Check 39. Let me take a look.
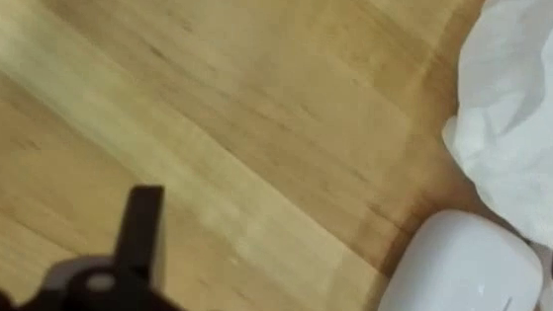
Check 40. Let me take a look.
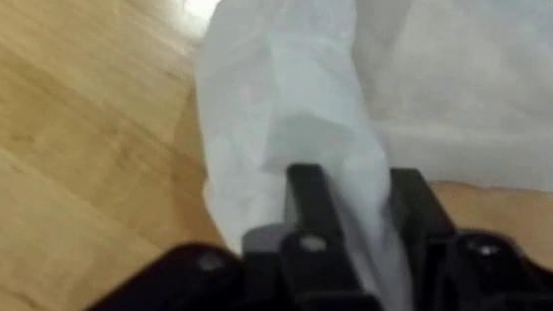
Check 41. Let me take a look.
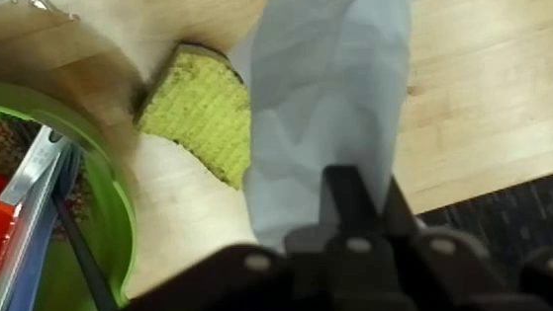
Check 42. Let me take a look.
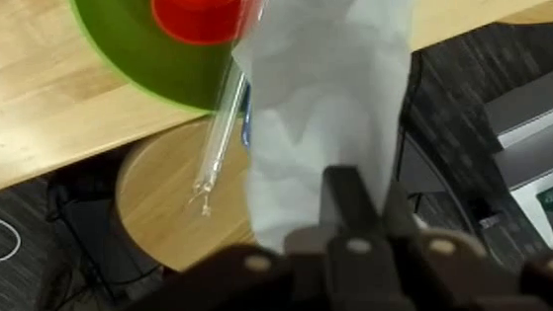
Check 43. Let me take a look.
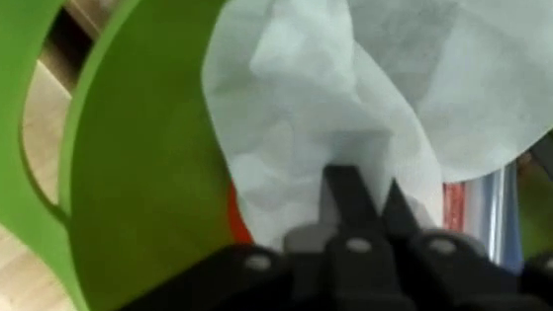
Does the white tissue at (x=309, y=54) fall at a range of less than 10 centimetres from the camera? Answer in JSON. {"result": false}
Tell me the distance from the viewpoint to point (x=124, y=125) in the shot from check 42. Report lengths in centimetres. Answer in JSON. {"result_cm": 59.4}
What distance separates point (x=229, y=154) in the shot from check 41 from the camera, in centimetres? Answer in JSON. {"result_cm": 49.2}
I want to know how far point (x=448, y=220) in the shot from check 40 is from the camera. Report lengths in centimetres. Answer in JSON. {"result_cm": 14.4}
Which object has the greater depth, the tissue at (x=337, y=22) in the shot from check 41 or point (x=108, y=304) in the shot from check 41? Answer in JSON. {"result": "point (x=108, y=304) in the shot from check 41"}
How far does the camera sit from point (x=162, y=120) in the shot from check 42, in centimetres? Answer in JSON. {"result_cm": 59.8}
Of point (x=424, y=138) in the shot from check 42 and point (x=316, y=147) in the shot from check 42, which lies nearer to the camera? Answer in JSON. {"result": "point (x=316, y=147) in the shot from check 42"}
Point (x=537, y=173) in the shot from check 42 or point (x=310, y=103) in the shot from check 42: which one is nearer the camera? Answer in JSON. {"result": "point (x=310, y=103) in the shot from check 42"}
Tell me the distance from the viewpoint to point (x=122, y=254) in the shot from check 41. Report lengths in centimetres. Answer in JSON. {"result_cm": 45.3}
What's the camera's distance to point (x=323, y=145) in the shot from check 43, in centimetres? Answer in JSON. {"result_cm": 16.8}
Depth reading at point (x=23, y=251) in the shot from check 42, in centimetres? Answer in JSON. {"result_cm": 223.6}
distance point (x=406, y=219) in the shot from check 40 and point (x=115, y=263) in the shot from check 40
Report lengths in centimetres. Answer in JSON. {"result_cm": 8.2}
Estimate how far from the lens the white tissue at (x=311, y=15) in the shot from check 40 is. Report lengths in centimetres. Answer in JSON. {"result_cm": 18.1}
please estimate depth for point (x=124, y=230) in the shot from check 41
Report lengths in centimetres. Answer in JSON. {"result_cm": 44.4}
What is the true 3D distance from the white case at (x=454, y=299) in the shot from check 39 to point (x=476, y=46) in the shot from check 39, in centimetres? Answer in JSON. {"result_cm": 8.9}
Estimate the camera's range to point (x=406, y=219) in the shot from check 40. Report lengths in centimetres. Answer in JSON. {"result_cm": 15.9}
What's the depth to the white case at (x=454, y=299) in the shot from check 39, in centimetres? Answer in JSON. {"result_cm": 25.4}
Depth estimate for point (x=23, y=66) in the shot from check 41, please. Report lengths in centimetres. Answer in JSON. {"result_cm": 48.1}
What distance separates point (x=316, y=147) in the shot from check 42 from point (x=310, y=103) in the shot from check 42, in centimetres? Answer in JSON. {"result_cm": 1.1}
